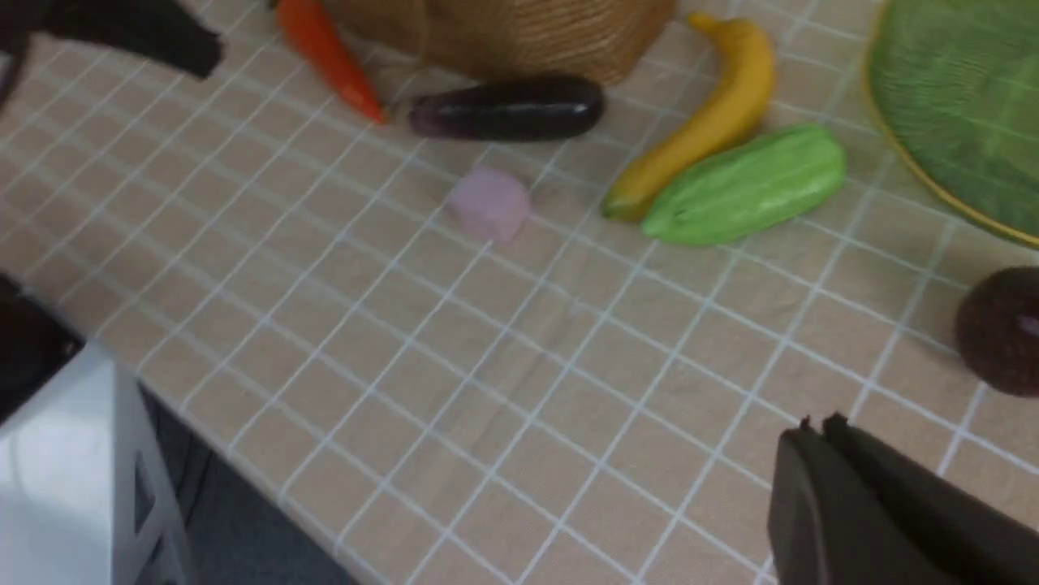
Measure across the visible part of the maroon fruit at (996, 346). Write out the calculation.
Actual size ≈ 5.8 cm
Opposite edges: (996, 272), (996, 389)
Size in the image = 389 - 272 = 117 px
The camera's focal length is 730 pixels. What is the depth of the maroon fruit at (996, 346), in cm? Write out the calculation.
Distance from the camera = focal length * actual size / size in the image = 730 * 5.8 / 117 = 36.2 cm
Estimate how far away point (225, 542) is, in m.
1.292
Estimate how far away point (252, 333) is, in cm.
48.9
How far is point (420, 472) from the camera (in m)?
0.423
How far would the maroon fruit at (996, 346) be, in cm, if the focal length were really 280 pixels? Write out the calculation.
Distance from the camera = focal length * actual size / size in the image = 280 * 5.8 / 117 = 13.9 cm
